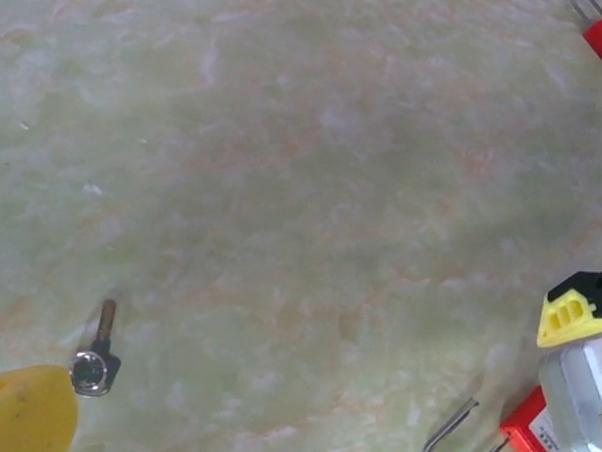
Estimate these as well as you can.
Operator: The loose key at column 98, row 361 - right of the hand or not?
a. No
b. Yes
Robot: a
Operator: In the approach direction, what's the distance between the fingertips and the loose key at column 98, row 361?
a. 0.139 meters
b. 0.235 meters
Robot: a
